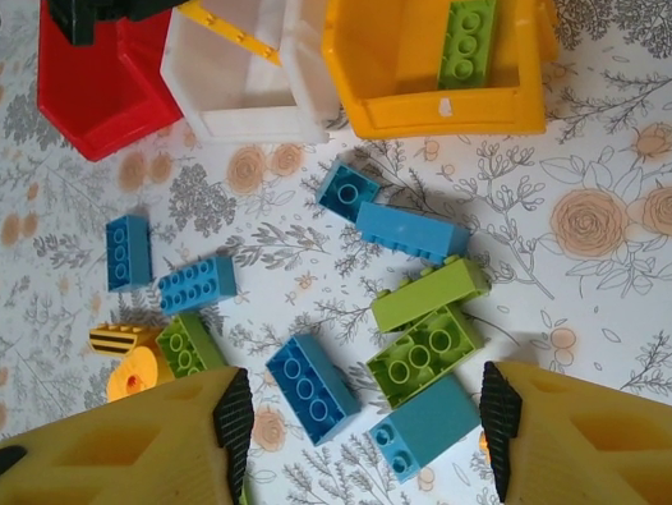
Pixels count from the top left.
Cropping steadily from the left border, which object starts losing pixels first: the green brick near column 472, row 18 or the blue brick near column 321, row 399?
the blue brick

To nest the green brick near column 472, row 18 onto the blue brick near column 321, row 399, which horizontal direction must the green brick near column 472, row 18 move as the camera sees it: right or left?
left

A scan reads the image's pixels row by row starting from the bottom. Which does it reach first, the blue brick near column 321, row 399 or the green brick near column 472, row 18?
the blue brick

